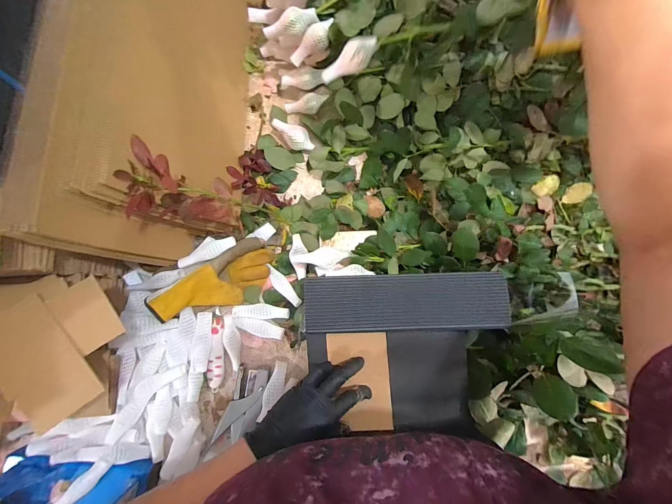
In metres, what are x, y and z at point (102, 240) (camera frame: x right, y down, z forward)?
(-0.297, -0.015, 0.376)

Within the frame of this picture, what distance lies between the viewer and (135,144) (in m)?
0.358

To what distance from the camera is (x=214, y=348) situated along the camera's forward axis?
47.0 cm

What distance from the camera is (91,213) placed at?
343 mm

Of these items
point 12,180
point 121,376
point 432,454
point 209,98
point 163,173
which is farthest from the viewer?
point 209,98

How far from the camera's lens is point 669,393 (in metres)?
0.160

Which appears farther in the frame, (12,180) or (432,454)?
(12,180)

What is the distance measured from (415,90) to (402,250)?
27.4cm

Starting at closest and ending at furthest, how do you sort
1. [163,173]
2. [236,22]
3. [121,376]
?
[163,173] < [121,376] < [236,22]

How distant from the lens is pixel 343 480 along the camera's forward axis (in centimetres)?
22.6

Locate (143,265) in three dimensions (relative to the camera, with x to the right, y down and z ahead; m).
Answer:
(-0.311, 0.022, 0.477)

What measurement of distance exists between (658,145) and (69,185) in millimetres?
494

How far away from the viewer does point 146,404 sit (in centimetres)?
43.8

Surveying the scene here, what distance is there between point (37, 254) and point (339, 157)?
0.425 metres

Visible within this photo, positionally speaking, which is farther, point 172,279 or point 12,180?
point 172,279

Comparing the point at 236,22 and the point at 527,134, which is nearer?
the point at 527,134

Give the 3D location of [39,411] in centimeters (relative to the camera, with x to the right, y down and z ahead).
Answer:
(-33.1, 17.8, 32.9)

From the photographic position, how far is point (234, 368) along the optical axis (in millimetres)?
481

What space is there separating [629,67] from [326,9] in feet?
1.309

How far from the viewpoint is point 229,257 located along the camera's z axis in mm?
455

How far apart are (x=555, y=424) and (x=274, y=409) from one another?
41.3 cm

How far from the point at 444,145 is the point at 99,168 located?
0.484m

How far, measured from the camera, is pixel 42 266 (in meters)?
0.334
